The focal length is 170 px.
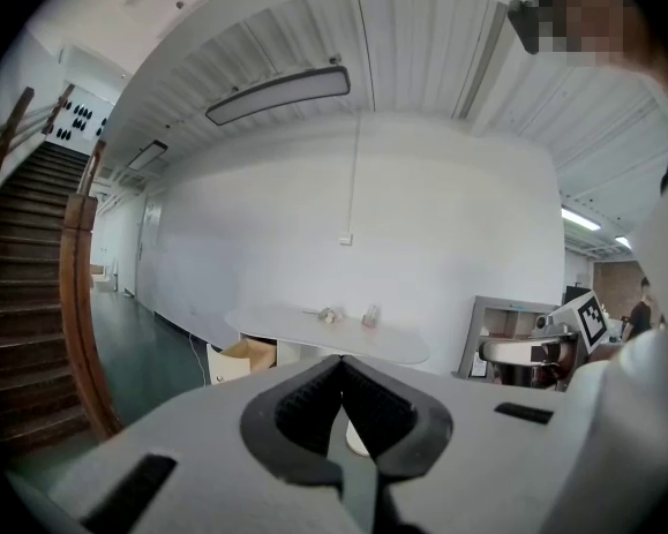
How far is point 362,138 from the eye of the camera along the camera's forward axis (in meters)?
1.32

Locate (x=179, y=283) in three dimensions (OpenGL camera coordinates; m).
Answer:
(-2.043, -0.203, -1.867)

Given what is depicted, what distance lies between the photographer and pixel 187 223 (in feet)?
6.13

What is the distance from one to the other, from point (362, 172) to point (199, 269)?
202.4 cm

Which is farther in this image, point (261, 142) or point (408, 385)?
point (261, 142)

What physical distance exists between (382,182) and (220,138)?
2.20 meters

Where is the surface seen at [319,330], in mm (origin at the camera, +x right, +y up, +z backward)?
(-86, -359, -946)

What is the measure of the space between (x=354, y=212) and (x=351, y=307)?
0.73 metres

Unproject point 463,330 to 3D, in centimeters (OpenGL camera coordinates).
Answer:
(95.7, -47.0, -106.0)

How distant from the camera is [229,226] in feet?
5.40

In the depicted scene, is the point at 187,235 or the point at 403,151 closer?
the point at 403,151

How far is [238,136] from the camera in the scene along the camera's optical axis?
1.73 m

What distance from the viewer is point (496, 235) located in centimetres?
101.8

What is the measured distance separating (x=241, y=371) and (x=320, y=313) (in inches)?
25.90

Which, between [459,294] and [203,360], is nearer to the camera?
[459,294]

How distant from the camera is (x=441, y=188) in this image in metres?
1.15

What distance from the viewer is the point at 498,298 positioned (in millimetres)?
994

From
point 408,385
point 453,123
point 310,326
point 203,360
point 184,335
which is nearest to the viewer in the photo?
point 408,385

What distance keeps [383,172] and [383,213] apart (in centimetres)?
35.9

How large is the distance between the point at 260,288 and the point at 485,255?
6.140 feet

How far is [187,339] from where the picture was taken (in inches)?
68.81

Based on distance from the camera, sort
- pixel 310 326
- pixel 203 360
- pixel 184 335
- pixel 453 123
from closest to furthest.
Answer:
pixel 310 326 < pixel 453 123 < pixel 203 360 < pixel 184 335

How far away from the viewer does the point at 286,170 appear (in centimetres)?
149.6
